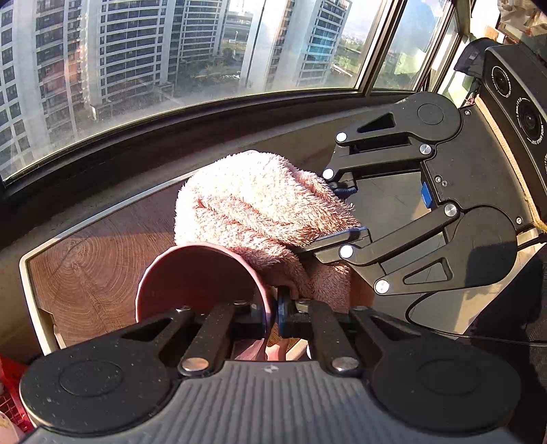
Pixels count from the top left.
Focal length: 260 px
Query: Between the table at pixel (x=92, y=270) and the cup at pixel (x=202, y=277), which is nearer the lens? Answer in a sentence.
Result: Comparing the cup at pixel (x=202, y=277) with the table at pixel (x=92, y=270), the nearer to the camera is the cup.
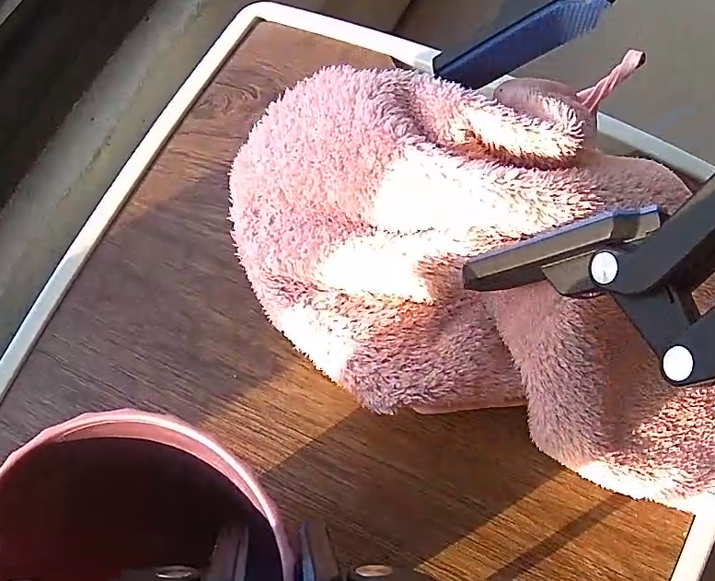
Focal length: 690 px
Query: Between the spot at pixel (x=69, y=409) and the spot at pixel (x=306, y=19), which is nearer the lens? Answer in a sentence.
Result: Comparing the spot at pixel (x=306, y=19) with the spot at pixel (x=69, y=409), the nearer to the camera is the spot at pixel (x=69, y=409).
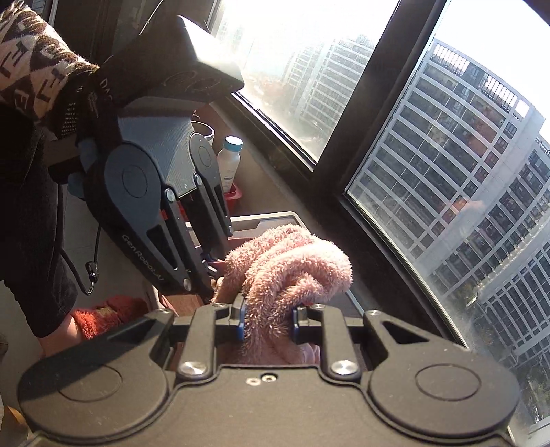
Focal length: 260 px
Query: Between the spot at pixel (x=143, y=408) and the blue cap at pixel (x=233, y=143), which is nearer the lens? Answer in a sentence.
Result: Comparing the blue cap at pixel (x=233, y=143) with the spot at pixel (x=143, y=408), the nearer to the camera is the spot at pixel (x=143, y=408).
